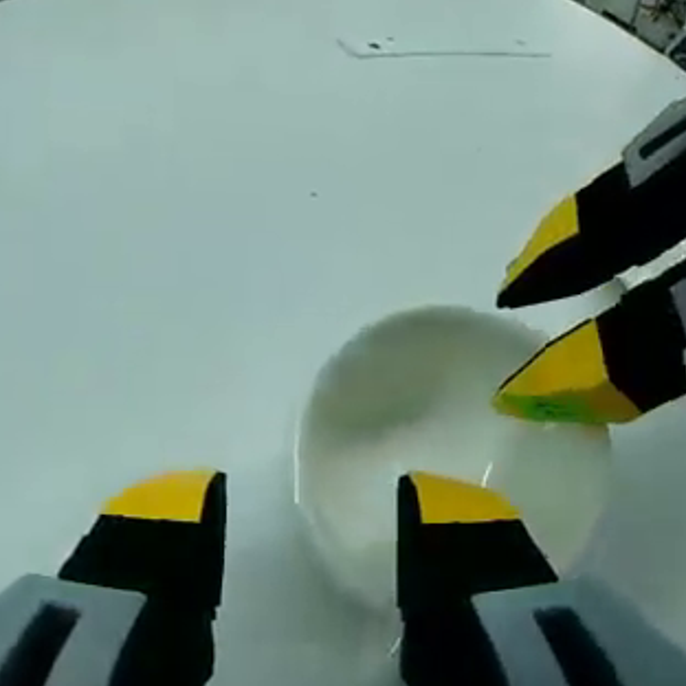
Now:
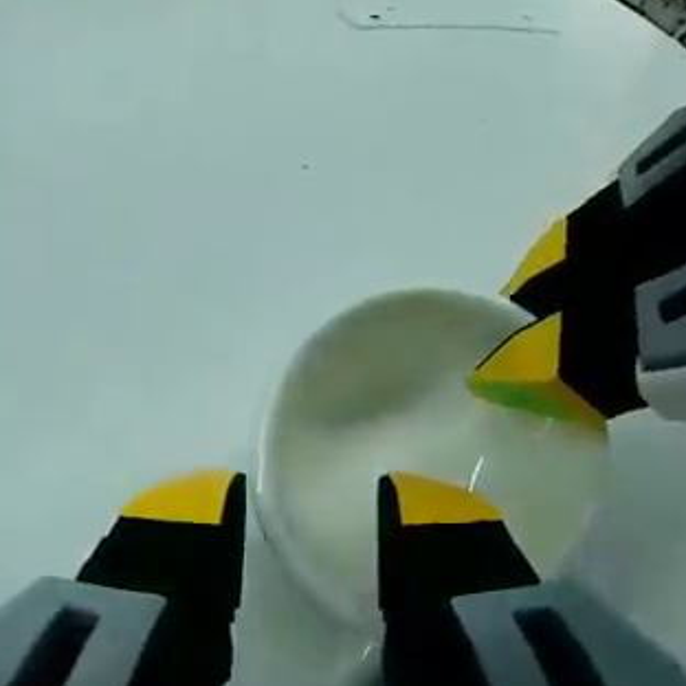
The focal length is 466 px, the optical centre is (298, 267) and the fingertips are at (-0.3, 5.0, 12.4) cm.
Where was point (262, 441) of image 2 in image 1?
[296, 452]
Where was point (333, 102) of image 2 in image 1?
[336, 129]
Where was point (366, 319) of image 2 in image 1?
[384, 335]
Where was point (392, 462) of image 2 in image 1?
[415, 466]
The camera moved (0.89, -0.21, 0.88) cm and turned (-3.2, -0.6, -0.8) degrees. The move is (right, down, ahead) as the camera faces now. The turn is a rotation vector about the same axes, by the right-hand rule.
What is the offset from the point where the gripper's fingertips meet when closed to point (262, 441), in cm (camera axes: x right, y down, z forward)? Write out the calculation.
Match in image 1: (296, 452)
Lens distortion: small
With the camera's turn undone = (296, 452) rotated by (3.2, 0.6, 0.8) degrees = (299, 422)
Parallax in x = 299 - 262 = 37 px
Pixels from centre = 299 - 298 = 1 px
Depth = (focal length · move right - pixels from centre · move ahead) / parallax = (466 · 0.89 - 1 · 0.88) / 37 = (414.74 - 0.88) / 37 = 413.86 / 37 = 11.2 cm
Right of the camera ≈ -0.9 cm
Down from the camera ≈ 4.4 cm
Offset = (right, down, depth) - fingertips = (-0.9, 4.4, 11.2) - (-0.3, 5.0, 12.4) = (-0.6, -0.6, -1.2) cm
Would closing now pinch that exact spot? yes
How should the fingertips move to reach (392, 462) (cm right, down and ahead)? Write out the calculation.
Match in image 1: (415, 466)
Lens distortion: too large to triangulate
Depth ≈ 13.6 cm
Right of the camera ≈ 3.0 cm
Down from the camera ≈ 6.2 cm
Offset = (right, down, depth) - fingertips = (3.0, 6.2, 13.6) - (-0.3, 5.0, 12.4) = (3.3, 1.2, 1.2) cm
Would closing now pinch that exact spot? maybe
